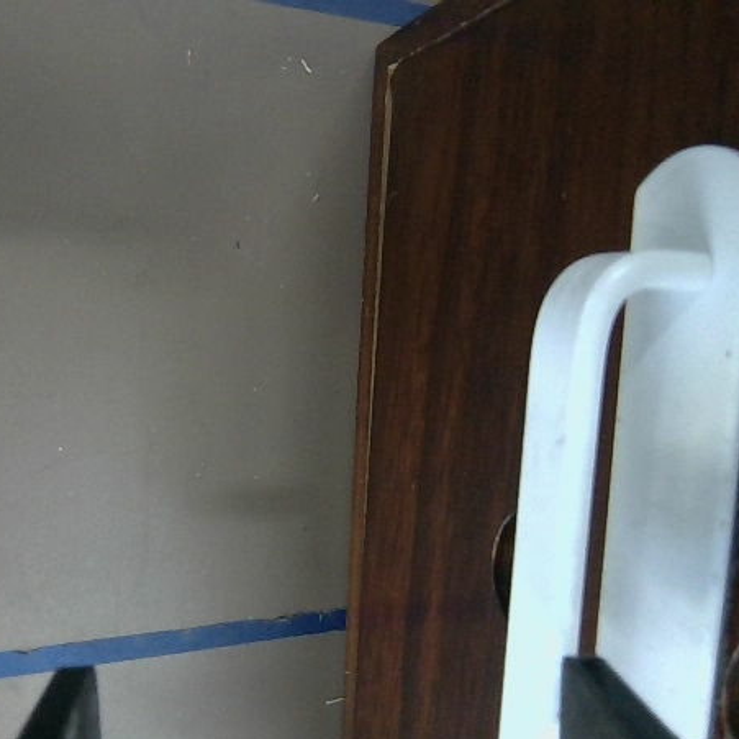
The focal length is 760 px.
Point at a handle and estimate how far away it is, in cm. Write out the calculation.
Position in the image: (687, 277)
Endpoints: (522, 457), (734, 479)
Apparent size = √((734 − 522)² + (479 − 457)²) = 213 px
True size ≈ 3.9 cm
Distance from the camera = focal length × true size / apparent size = 760 × 3.9 / 213 = 13.9 cm
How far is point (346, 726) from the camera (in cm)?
32.0
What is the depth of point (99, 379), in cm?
27.3
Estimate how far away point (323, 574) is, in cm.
31.6
